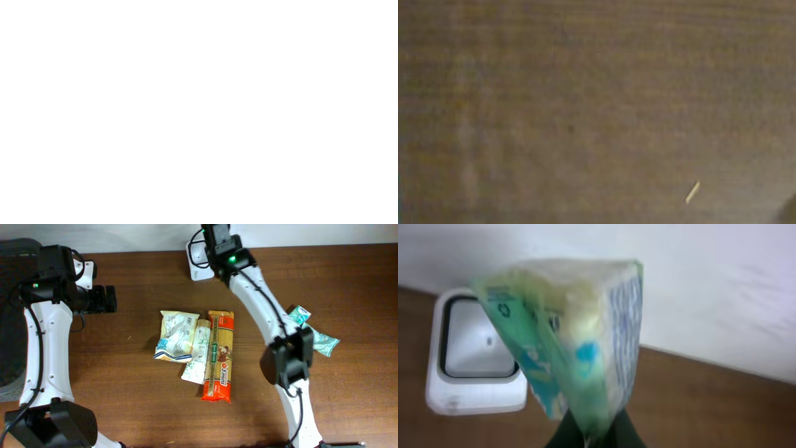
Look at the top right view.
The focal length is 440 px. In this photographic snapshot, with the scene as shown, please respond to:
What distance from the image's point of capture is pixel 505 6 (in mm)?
332

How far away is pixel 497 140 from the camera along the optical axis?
0.329 meters

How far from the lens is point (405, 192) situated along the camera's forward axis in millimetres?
336

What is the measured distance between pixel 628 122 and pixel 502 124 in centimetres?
9.0

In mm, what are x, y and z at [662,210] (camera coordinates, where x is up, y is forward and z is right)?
(-70, 313, 47)

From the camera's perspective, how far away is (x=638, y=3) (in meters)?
0.320

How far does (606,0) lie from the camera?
1.061ft

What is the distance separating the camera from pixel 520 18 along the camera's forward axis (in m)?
0.331

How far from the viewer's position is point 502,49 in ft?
1.087

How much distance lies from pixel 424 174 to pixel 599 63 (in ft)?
0.487

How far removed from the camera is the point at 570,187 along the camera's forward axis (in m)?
0.322

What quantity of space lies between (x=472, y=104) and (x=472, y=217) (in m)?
0.082

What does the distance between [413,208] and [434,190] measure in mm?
19

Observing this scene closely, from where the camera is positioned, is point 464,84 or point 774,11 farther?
point 464,84

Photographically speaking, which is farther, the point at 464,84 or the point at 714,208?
the point at 464,84

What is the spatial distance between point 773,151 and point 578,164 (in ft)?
0.465

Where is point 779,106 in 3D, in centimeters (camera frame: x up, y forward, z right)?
(0.4, 30.5, 13.2)

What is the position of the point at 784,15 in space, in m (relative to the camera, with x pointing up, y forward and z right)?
(0.071, 0.307, 0.137)

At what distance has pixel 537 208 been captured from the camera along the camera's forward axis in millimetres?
324

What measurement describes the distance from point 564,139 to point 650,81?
0.242ft
